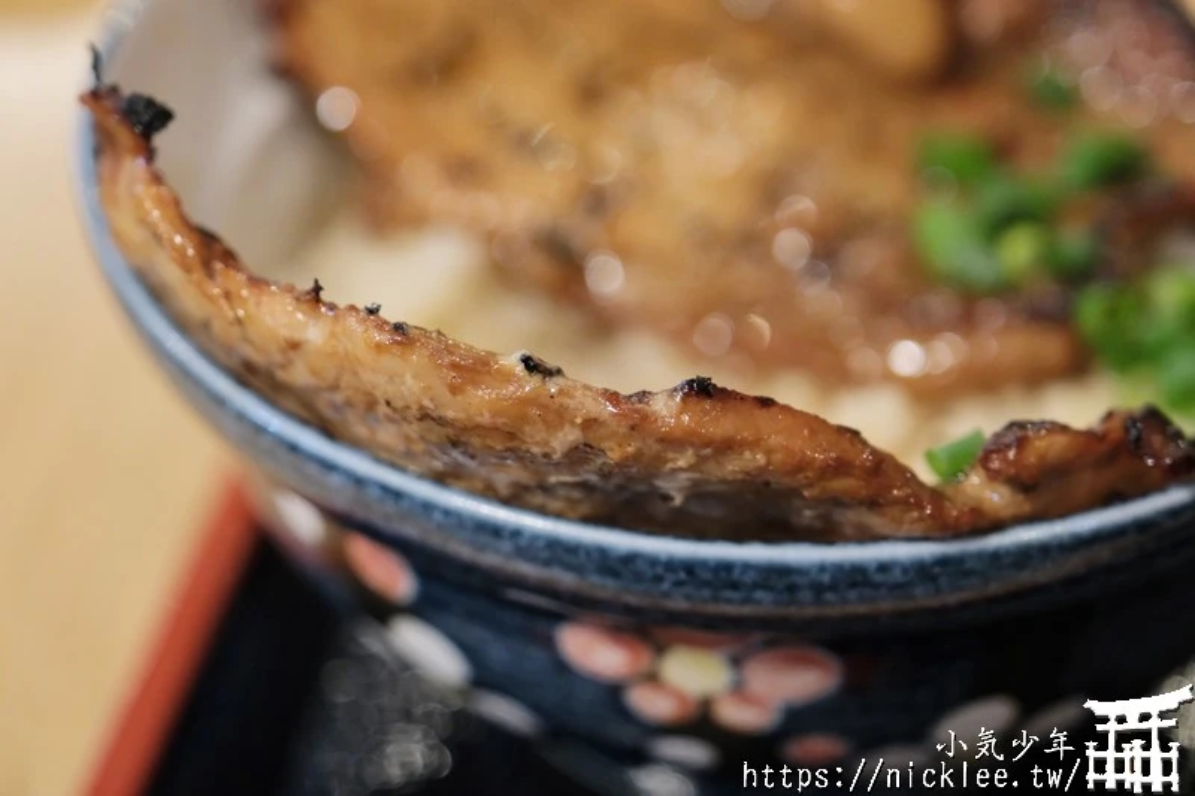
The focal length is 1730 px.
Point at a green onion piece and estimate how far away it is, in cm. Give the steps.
Position in the image: (956, 248)
Opposite edges: (919, 208), (997, 291)
Size in pixels = sqrt((997 - 919)^2 + (291 - 208)^2) = 114 px
Real size ≈ 1.2 cm
Distance = focal length * real size / size in pixels = 1730 * 1.2 / 114 = 18.2 cm
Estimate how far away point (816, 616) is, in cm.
14.0
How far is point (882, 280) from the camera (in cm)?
18.3
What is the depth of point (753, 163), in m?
0.189
